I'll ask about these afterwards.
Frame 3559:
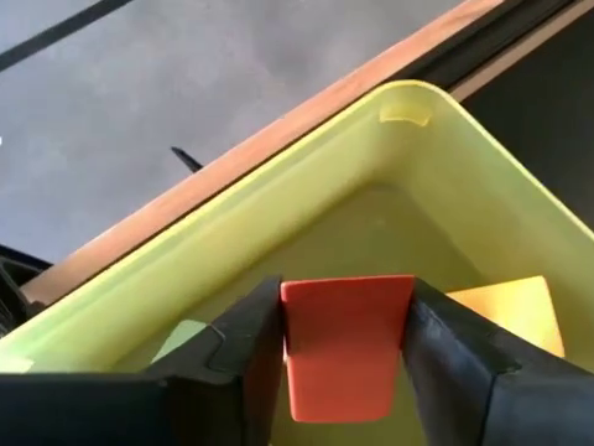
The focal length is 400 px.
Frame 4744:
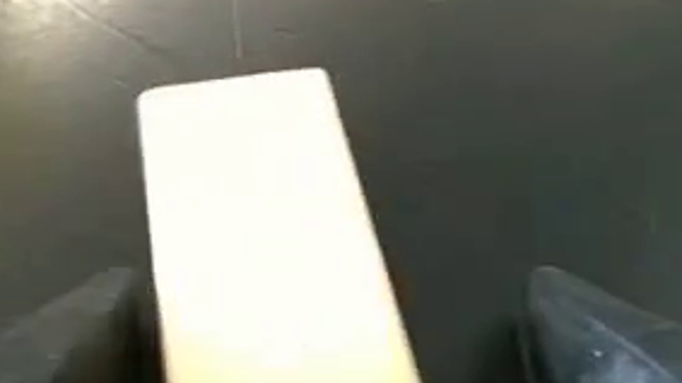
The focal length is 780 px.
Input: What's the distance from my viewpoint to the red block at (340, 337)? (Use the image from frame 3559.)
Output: ~97 millimetres.
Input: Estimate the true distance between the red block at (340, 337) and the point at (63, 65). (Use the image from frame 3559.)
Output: ~1550 millimetres.
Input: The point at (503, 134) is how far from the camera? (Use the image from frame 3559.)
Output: ~205 millimetres.
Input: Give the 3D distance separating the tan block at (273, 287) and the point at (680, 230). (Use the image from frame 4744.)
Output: ~67 millimetres.
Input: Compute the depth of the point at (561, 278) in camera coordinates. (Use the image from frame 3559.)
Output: ~145 millimetres.
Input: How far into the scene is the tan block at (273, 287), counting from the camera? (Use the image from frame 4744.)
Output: ~95 millimetres.
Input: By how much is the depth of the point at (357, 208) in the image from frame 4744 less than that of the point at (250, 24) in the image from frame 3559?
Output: 1214 millimetres.
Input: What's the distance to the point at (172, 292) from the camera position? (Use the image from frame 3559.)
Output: ~164 millimetres.
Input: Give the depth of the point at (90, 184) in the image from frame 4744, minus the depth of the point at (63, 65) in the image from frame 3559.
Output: -1204 millimetres.
